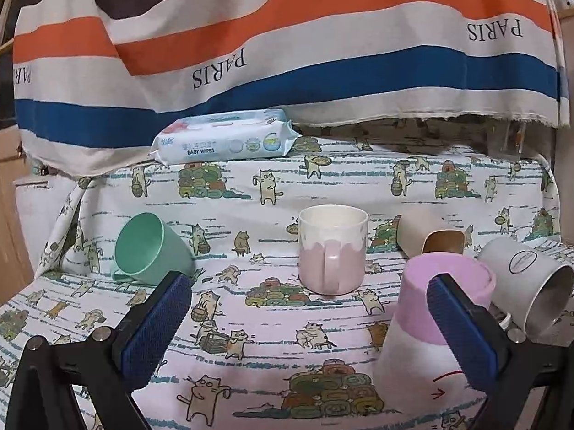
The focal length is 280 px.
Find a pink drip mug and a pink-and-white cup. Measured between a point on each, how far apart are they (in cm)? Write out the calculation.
Pink drip mug: pixel (332, 249), depth ≈ 28.8 cm
Pink-and-white cup: pixel (428, 326), depth ≈ 14.0 cm
Offset in the image plane ≈ 4.9 cm
Depth offset = 28.8 - 14.0 = 14.8 cm
Distance = sqrt(offset in the image plane^2 + depth offset^2) = sqrt(4.9^2 + 14.8^2) = 15.6 cm
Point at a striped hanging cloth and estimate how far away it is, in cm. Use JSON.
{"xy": [286, 2], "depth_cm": 38.8}
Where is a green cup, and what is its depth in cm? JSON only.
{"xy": [148, 249], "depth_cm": 35.5}
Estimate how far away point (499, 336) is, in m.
0.061
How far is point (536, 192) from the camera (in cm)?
46.6
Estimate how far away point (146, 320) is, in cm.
7.3
